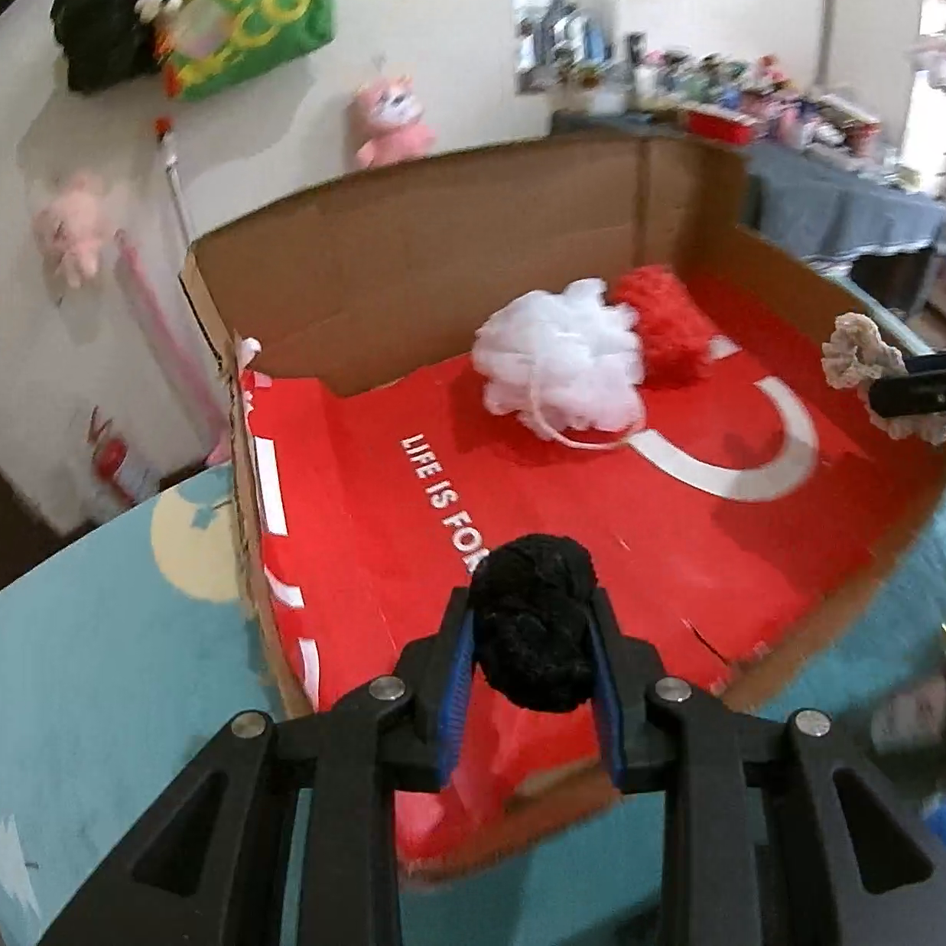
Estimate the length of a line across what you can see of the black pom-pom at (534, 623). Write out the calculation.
Actual size: about 2.8 cm
Endpoints: (474, 622), (590, 624)
Size in the image = sqrt((590 - 474)^2 + (624 - 622)^2) = 116 px
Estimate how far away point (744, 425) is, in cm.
26.3
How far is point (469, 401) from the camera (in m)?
0.276
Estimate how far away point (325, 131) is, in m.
0.736
